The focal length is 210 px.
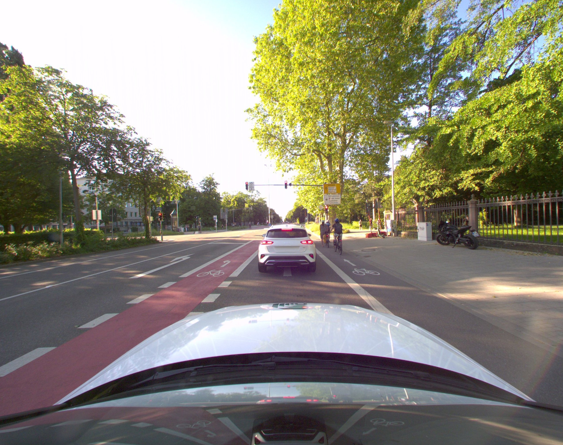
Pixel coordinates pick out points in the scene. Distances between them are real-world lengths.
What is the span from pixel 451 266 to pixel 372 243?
21.8 ft

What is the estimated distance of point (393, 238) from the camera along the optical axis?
14.2 m

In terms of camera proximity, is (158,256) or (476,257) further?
(158,256)

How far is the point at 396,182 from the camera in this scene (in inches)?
675

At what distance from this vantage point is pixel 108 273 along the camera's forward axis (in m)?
7.15

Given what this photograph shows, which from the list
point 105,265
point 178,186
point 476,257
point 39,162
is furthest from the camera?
point 178,186

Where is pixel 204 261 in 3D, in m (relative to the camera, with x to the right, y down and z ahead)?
(-3.20, 1.59, 8.95)

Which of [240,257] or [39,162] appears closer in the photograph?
[240,257]

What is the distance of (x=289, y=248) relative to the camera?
6210mm

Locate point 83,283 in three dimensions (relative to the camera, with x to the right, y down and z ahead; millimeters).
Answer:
(-5383, 1622, 5961)

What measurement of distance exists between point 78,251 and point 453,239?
67.7 ft

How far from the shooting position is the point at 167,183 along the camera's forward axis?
19630 millimetres

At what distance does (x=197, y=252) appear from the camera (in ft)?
38.5

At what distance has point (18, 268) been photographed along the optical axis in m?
9.70

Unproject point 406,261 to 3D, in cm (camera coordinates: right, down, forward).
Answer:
(452, 138, 761)

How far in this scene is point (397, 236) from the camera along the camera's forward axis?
15355mm

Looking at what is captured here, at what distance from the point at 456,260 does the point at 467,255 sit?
3.07ft

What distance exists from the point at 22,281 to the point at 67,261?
5.16 meters

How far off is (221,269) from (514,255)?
31.7 ft

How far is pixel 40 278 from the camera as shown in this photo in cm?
701

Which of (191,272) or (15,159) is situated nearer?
(191,272)

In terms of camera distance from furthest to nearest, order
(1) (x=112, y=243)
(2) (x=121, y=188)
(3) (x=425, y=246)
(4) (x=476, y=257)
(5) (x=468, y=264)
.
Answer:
(2) (x=121, y=188)
(1) (x=112, y=243)
(3) (x=425, y=246)
(4) (x=476, y=257)
(5) (x=468, y=264)

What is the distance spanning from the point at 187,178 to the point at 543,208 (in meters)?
25.4
